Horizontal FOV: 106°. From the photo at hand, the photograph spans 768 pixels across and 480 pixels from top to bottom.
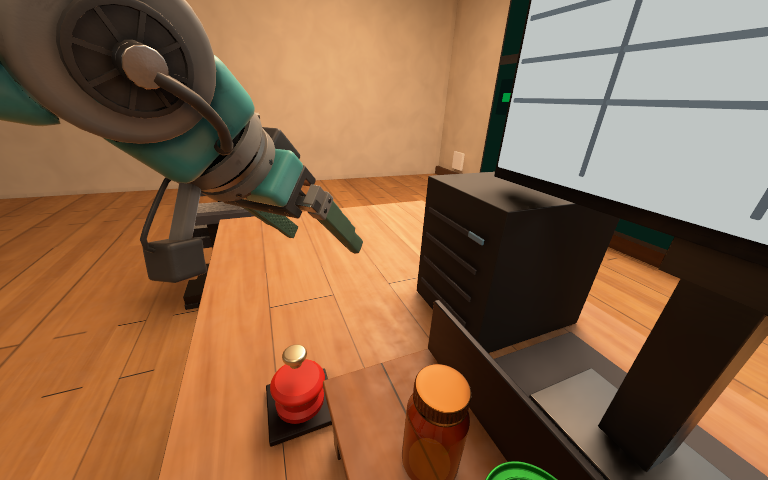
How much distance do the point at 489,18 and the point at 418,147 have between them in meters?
1.94

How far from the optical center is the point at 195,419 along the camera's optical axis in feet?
1.34

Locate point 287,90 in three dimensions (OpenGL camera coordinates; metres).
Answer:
(-1.301, 2.016, -3.937)

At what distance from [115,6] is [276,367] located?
496 millimetres

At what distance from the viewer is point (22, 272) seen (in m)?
2.03

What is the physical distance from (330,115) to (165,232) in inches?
104.85

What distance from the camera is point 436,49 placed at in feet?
14.63

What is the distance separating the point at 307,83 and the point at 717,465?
4601 millimetres

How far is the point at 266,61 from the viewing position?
3.72m

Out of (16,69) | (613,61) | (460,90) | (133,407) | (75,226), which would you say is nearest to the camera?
(16,69)

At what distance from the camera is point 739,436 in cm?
41.6

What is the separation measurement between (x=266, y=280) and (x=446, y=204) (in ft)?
1.56

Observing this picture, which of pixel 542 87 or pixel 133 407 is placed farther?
pixel 133 407

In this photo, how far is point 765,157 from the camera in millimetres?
223

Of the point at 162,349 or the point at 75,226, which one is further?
the point at 75,226

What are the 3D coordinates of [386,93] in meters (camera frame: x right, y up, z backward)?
(0.038, 2.232, -4.447)

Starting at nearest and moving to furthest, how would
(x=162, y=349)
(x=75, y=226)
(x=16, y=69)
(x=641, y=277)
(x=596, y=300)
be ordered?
(x=16, y=69) < (x=162, y=349) < (x=596, y=300) < (x=641, y=277) < (x=75, y=226)

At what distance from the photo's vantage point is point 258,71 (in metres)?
3.73

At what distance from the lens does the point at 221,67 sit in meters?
0.15

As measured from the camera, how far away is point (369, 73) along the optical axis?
4.24m

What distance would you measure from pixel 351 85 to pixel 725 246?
15.115ft

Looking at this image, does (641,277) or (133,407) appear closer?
(133,407)

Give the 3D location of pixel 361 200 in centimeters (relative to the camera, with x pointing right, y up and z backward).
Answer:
(-29.0, 50.9, -376.1)
